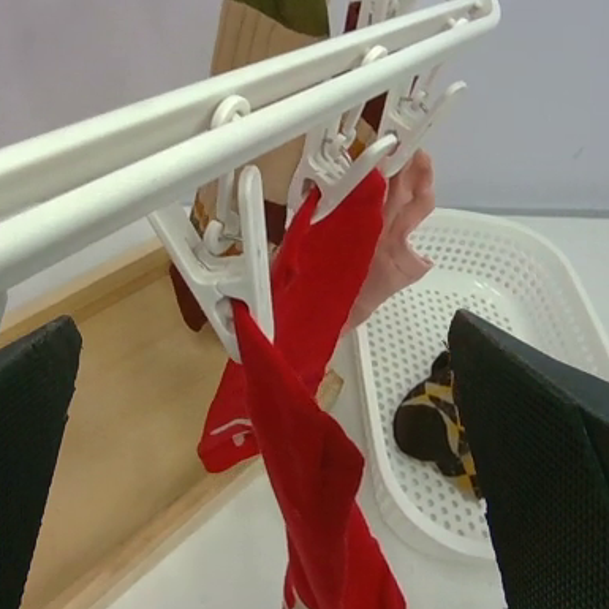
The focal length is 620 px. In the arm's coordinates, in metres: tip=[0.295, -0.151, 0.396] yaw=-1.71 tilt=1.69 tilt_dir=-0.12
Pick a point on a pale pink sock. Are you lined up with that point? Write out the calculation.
Pale pink sock: at (396, 266)
Spot straight below the gripper: below the image
Offset right in the image: about 0.084 m
Offset up in the image: about 0.125 m
Image right, in the arm's axes = (cos(yaw), sin(yaw)) = (cos(-1.71), sin(-1.71)) = (-0.139, -0.990)
Image up, in the arm's axes = (-sin(yaw), cos(yaw)) = (0.990, -0.139)
Move = offset right * image right + offset up * image up = 0.084 * (-0.139, -0.990) + 0.125 * (0.990, -0.139) = (0.112, -0.101) m
New position = tip + move = (0.295, -0.151) + (0.112, -0.101) = (0.407, -0.252) m
Distance to move = sqrt(0.112^2 + (-0.101)^2) = 0.151 m
Lined up (within 0.02 m)? 0.151 >= 0.02, so no
